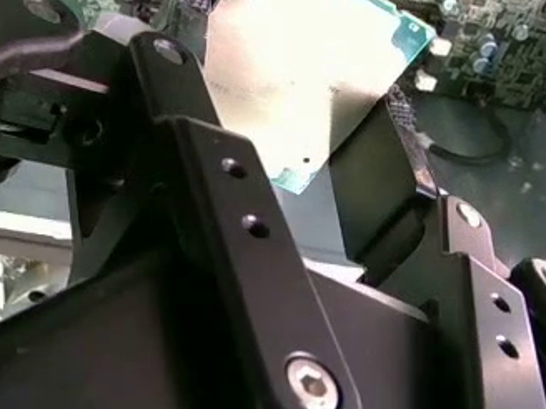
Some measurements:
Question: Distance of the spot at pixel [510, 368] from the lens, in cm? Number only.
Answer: 9.0

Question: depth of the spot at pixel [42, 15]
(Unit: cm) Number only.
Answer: 10.3

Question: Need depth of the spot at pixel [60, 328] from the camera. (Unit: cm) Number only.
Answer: 6.6

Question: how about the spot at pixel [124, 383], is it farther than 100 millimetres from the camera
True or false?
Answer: false

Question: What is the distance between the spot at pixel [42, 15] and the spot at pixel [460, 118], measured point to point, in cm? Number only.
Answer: 27.0

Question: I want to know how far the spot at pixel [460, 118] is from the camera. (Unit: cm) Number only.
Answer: 33.8

